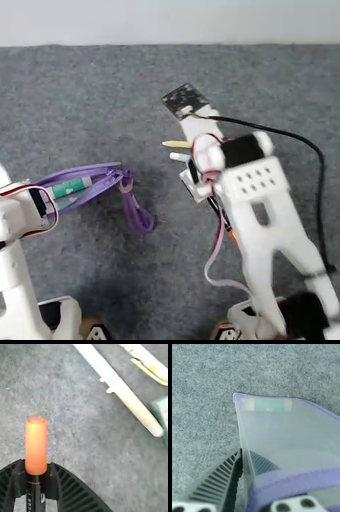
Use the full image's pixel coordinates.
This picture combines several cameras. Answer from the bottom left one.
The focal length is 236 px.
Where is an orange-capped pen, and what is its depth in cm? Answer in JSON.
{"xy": [35, 443], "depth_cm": 12.0}
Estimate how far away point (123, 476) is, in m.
0.241
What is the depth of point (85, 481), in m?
0.239
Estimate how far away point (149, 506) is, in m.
0.248
